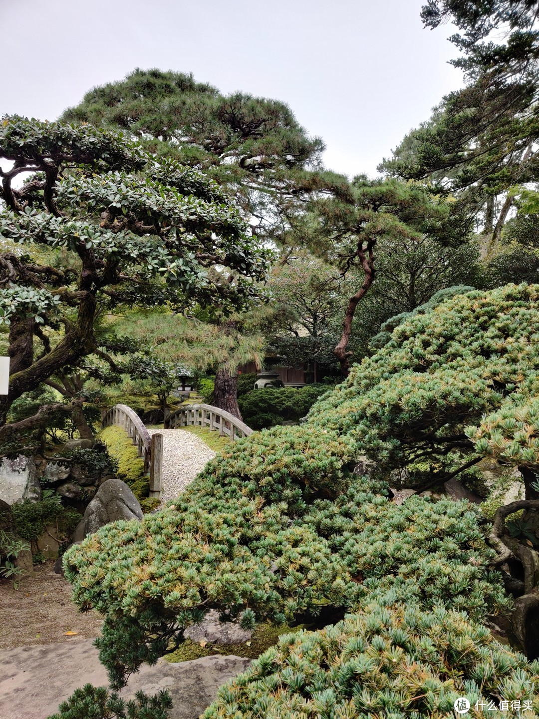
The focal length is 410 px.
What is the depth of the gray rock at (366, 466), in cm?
286.9
